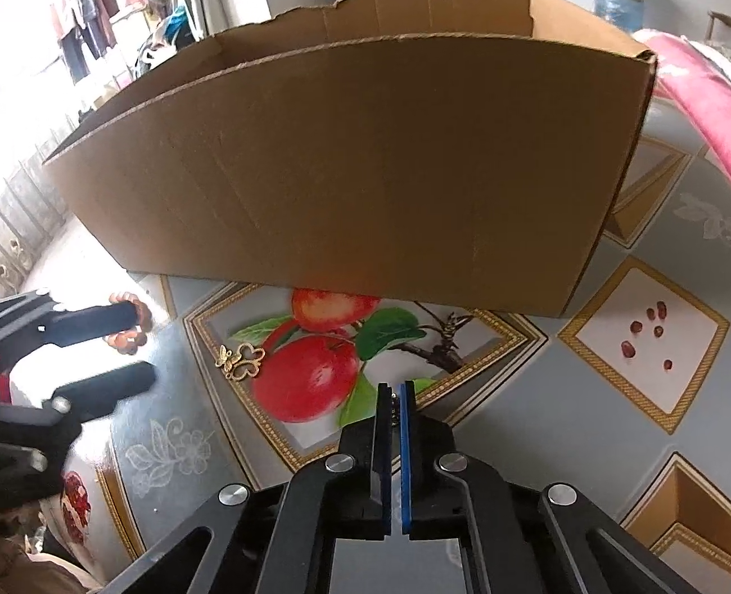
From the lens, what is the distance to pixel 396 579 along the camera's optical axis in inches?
3.48

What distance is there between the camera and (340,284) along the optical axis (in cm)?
15.4

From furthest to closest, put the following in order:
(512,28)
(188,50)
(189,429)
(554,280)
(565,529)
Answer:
(188,50), (512,28), (189,429), (554,280), (565,529)

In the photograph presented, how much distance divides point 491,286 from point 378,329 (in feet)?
0.168

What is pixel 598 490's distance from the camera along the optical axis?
0.284 feet

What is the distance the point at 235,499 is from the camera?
0.210 feet

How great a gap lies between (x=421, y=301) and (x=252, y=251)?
78mm

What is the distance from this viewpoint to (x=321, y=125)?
0.083 meters

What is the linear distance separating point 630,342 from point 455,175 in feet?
0.340

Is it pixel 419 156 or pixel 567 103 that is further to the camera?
pixel 419 156

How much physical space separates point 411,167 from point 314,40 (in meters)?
0.245

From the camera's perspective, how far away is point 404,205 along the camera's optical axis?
0.102 metres

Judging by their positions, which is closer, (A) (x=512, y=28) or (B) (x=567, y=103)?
(B) (x=567, y=103)

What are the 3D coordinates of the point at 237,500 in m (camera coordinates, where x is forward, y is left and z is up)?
(0.064, 0.030, -0.044)

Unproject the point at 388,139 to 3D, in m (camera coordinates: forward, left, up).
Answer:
(0.082, -0.005, 0.040)

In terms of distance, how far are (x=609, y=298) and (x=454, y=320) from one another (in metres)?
0.073

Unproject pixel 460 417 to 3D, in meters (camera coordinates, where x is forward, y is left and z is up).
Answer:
(0.118, -0.034, -0.044)

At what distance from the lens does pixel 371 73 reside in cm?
6.7

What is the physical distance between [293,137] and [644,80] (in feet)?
0.296

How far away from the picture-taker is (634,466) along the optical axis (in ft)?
0.281

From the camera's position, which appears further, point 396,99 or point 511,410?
point 511,410

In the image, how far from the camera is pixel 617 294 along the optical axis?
12.7cm

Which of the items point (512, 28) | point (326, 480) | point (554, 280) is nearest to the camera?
point (326, 480)
